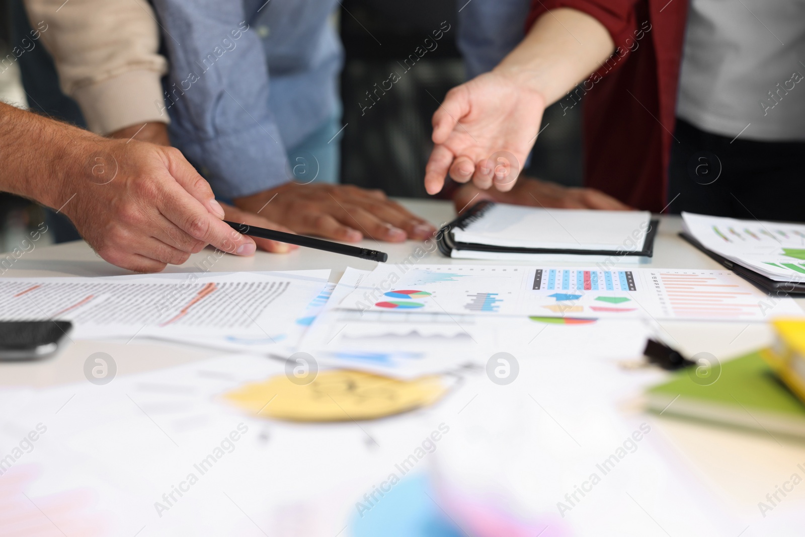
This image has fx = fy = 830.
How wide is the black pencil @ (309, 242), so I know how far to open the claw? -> ~0.8 centimetres.
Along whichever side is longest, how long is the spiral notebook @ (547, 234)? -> ~20.8 centimetres.
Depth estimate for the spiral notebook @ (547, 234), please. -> ~80.2 centimetres.
